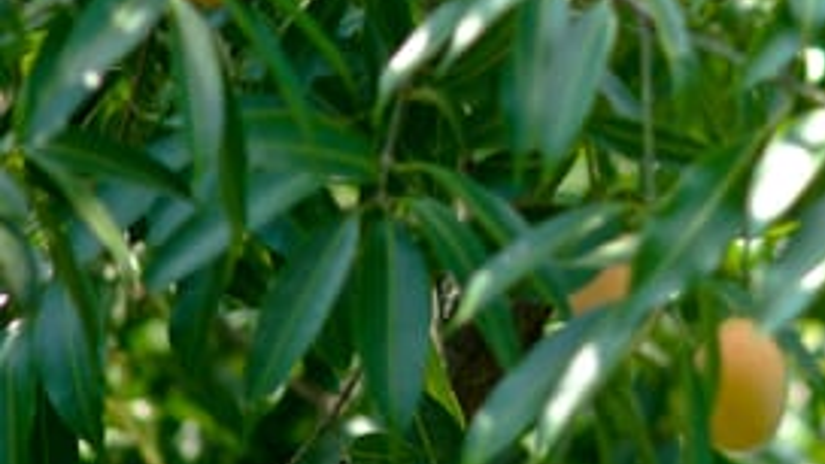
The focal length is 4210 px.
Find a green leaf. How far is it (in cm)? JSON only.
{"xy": [207, 113], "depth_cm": 149.8}
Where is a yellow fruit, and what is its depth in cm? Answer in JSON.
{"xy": [747, 386], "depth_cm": 165.0}
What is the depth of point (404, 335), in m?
1.627
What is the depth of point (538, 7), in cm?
149.4
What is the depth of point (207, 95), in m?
1.499
